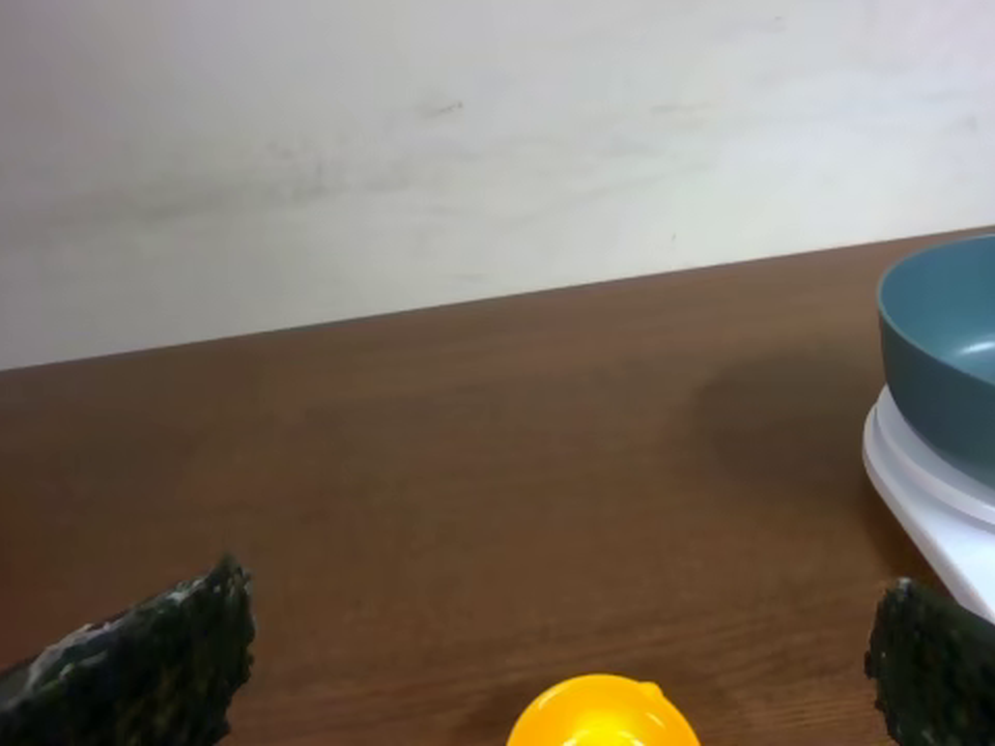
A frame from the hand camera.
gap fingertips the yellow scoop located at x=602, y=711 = 159 mm
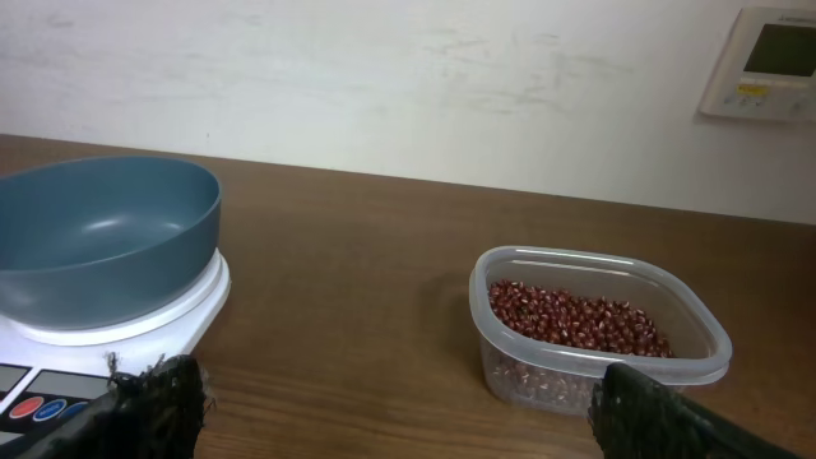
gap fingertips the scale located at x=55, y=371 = 281 mm
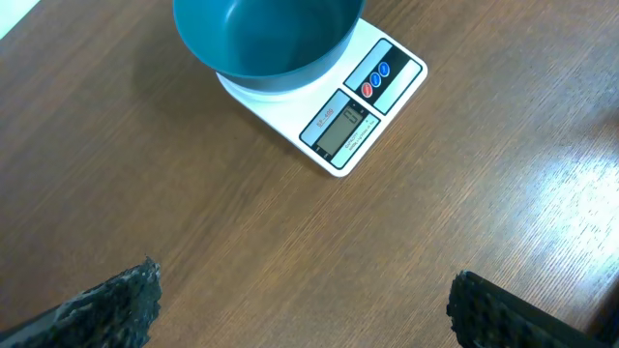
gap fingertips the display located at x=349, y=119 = 247 mm
